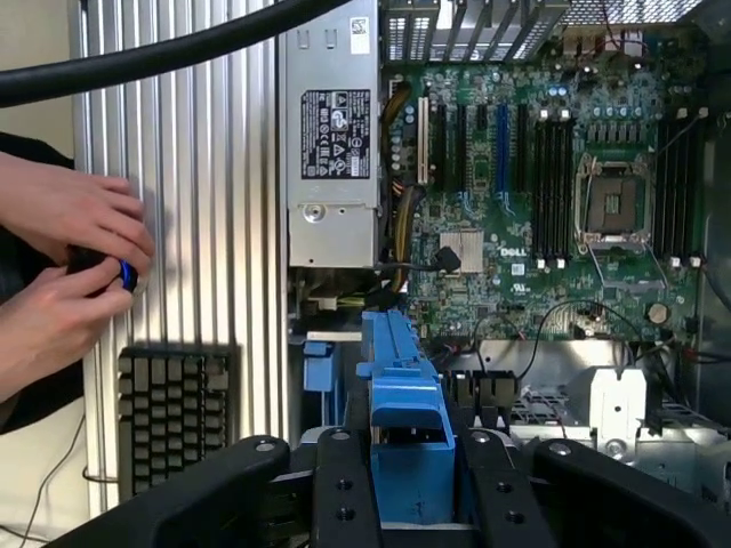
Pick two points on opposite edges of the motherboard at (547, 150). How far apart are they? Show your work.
Actual size ~ 25.8 cm
Endpoints: (545, 55), (552, 305)
Size in the image = sqrt((552 - 545)**2 + (305 - 55)**2) = 250 px
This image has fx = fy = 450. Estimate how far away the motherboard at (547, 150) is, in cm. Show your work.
Depth = focal length * actual size / size in the image = 450 * 25.8 / 250 = 46.4 cm
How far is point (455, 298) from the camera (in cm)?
48.0
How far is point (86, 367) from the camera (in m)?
0.52
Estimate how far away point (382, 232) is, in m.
0.43
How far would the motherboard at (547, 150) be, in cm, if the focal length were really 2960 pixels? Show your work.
Depth = focal length * actual size / size in the image = 2960 * 25.8 / 250 = 305.5 cm
